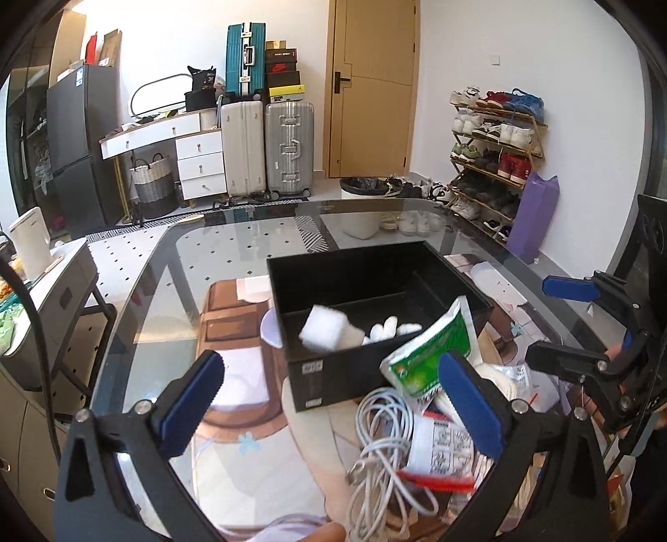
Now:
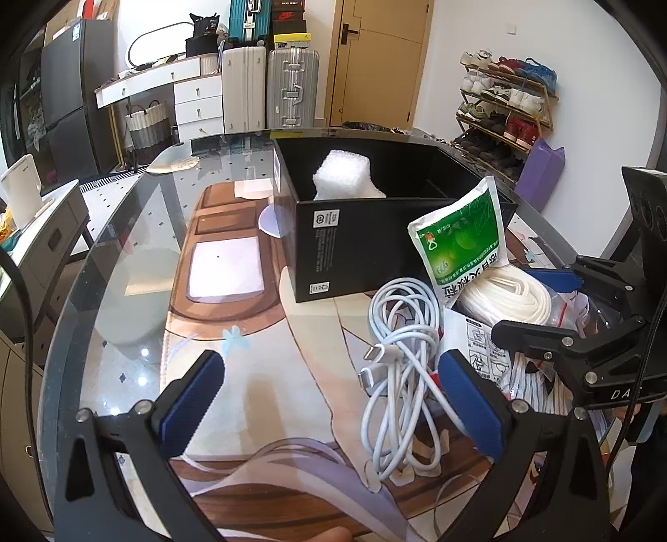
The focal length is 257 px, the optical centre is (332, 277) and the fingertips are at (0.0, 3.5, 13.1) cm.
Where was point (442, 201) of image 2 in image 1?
[413, 333]
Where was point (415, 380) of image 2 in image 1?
[388, 478]
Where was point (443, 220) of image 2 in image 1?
[412, 353]
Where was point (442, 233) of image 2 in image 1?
[412, 363]
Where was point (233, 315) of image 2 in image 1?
[245, 423]
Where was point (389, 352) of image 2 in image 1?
[368, 464]
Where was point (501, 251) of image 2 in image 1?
[473, 356]
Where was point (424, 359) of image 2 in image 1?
[396, 462]
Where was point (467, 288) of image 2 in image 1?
[439, 394]
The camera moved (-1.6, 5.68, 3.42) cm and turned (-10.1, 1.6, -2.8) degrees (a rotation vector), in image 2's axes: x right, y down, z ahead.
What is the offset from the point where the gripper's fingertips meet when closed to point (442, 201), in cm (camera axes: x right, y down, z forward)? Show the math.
Same point in image 1: (413, 333)
Lens distortion: too large to triangulate
Depth ~ 14.0 cm
Right of the camera ~ 6.7 cm
Down from the camera ~ -4.6 cm
From the fingertips = (right, down, depth) - fingertips = (6.7, -4.6, 14.0) - (0.0, 3.5, 13.1) = (6.7, -8.1, 0.9) cm
Between the fingers? no
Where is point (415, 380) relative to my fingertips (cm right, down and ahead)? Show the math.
Same point in image 1: (388, 478)
Lens distortion: large, but it has little effect on this depth
Without the rotation = (388, 478) rotated by (10.1, -1.6, 2.8) degrees = (367, 414)
Disparity in x = 367 - 415 = -48 px
Pixels from centre = 367 - 332 = 35 px
Depth = (focal length * move right - pixels from centre * move ahead) / disparity = (257 * (-1.6) - 35 * 3.42) / (-48) = (-411.2 - 119.7) / (-48) = -530.9 / (-48) = 11.1 cm
Right of the camera ~ 4.0 cm
Down from the camera ~ 5.0 cm
From the fingertips = (right, down, depth) - fingertips = (4.0, 5.0, 11.1) - (0.0, 3.5, 13.1) = (4.0, 1.5, -2.0) cm
Between the fingers? maybe
